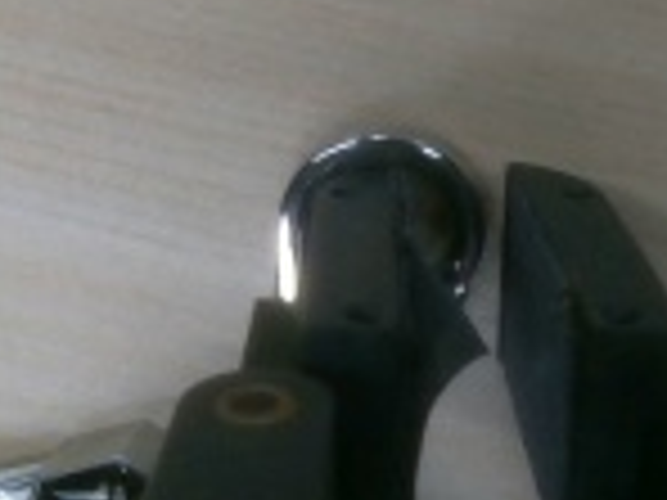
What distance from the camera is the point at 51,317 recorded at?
0.132 meters

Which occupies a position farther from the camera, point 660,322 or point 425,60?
point 425,60

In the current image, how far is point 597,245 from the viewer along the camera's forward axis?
0.264 feet

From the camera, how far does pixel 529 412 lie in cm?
8.6

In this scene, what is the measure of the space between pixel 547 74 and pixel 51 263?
6.8 cm

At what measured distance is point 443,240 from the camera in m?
0.098

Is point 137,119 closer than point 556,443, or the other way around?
point 556,443

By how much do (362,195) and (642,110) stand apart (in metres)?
0.032

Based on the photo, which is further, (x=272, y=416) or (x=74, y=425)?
(x=74, y=425)

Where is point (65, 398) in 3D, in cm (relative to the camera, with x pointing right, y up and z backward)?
(-3.7, -2.0, -13.7)

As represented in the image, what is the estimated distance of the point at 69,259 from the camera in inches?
5.04

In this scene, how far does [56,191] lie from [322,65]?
39mm

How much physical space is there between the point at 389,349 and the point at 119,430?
0.235 feet

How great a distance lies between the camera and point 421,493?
0.131 metres

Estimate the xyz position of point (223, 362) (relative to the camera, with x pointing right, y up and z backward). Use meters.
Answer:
(-0.014, -0.014, -0.129)

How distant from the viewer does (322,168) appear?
112 mm

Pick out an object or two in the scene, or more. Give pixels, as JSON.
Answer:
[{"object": "chrome ring", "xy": [448, 200]}]

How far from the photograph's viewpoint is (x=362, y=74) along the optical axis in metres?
0.109
